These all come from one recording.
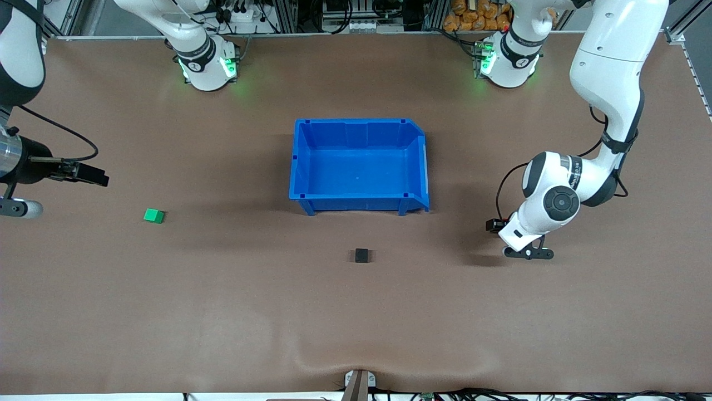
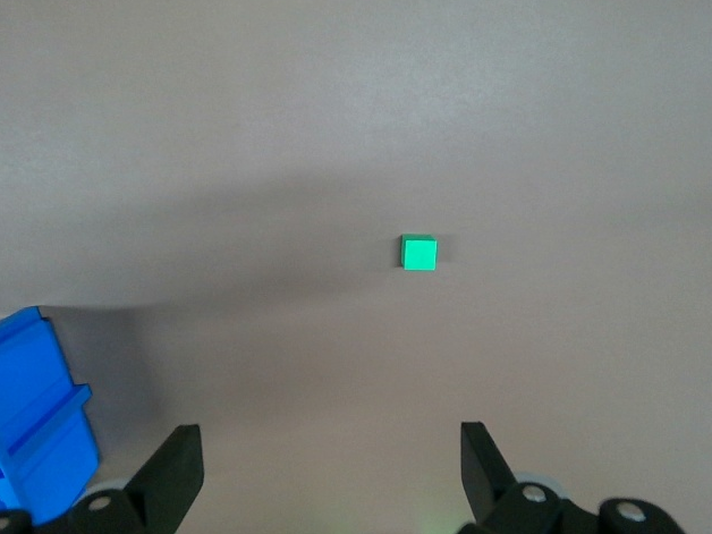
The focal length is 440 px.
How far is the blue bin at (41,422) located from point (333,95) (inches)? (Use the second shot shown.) 19.5 in
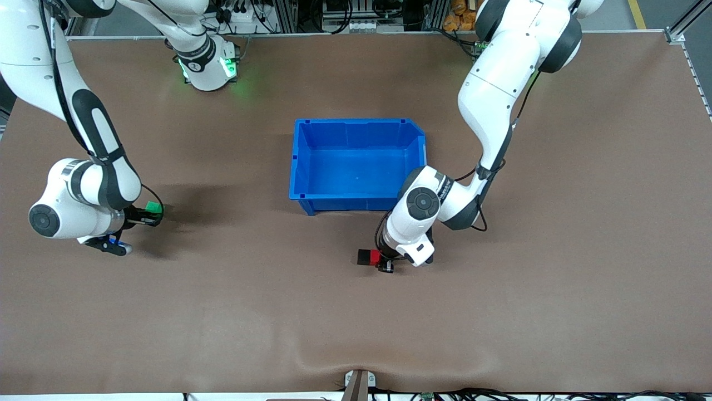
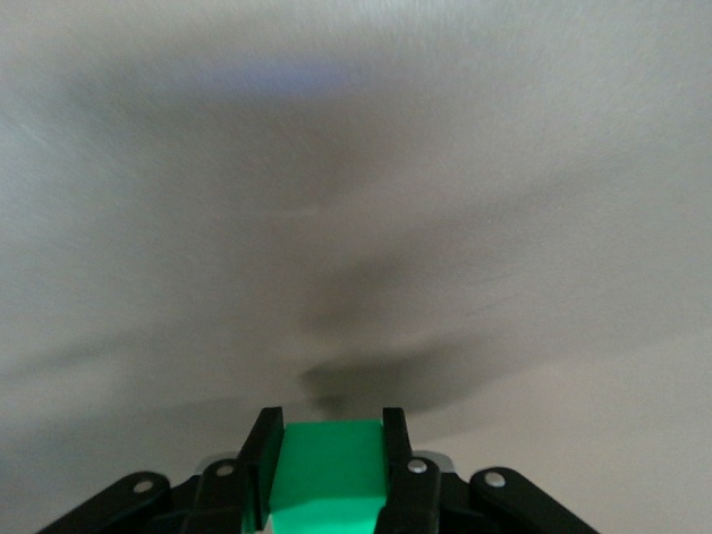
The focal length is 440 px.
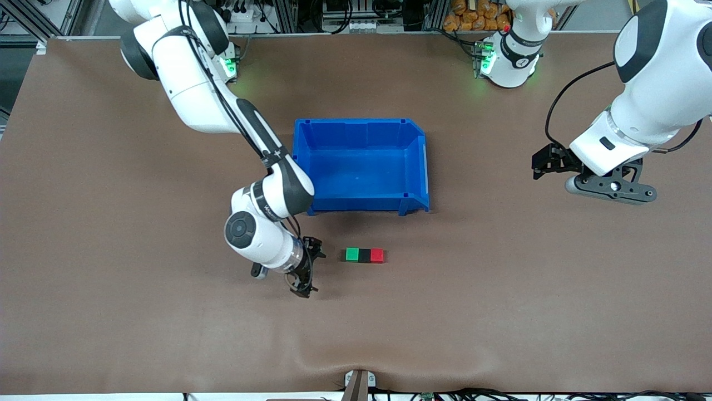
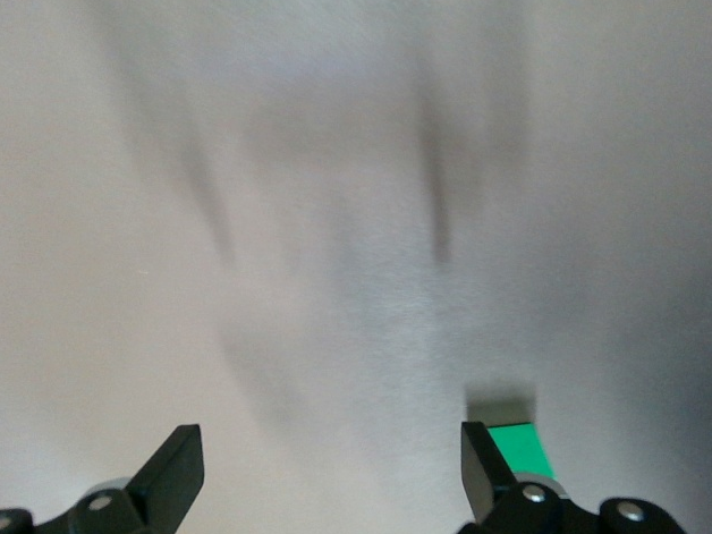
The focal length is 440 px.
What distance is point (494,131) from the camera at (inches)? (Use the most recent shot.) 6.5 in
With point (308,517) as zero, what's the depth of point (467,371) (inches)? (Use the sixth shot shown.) -2.0 in
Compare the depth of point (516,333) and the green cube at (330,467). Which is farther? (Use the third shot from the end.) point (516,333)
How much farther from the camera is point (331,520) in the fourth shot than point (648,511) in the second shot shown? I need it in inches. 1.0 in
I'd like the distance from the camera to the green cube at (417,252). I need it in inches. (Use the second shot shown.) 19.5 in
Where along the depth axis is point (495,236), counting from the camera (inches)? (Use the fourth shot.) 5.6 in
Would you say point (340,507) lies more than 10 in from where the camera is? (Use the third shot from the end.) no
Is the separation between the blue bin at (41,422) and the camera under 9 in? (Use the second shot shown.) no
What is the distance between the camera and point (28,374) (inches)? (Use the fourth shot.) 6.3 in
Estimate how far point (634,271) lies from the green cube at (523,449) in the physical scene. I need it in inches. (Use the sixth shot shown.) 3.9 in
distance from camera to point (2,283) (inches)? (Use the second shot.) 21.0 in
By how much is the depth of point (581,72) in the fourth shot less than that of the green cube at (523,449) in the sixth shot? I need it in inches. 3.5 in
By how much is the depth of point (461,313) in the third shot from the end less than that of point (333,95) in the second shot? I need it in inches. 12.7 in
